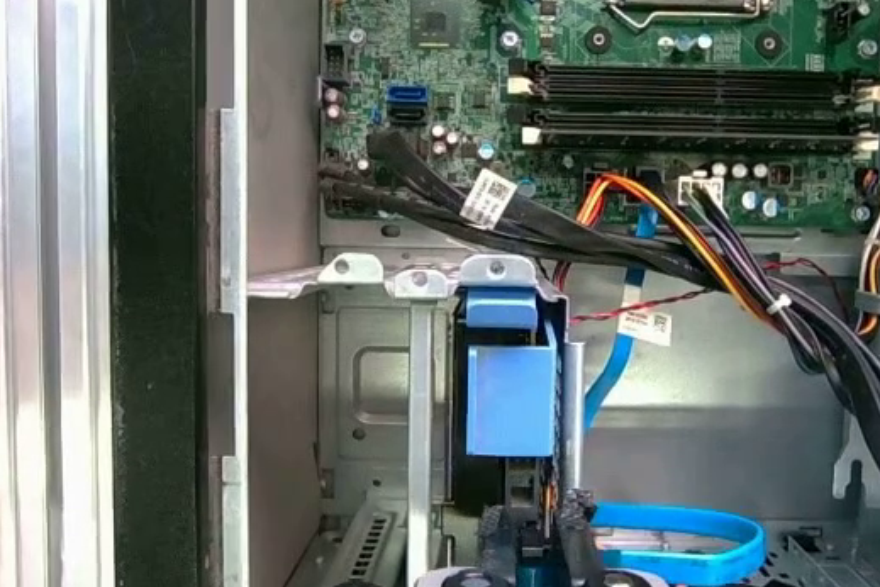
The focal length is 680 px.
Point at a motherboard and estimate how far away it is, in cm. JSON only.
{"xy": [560, 19], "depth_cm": 29.0}
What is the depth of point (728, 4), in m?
0.29
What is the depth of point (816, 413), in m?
0.32
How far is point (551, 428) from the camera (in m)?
0.16
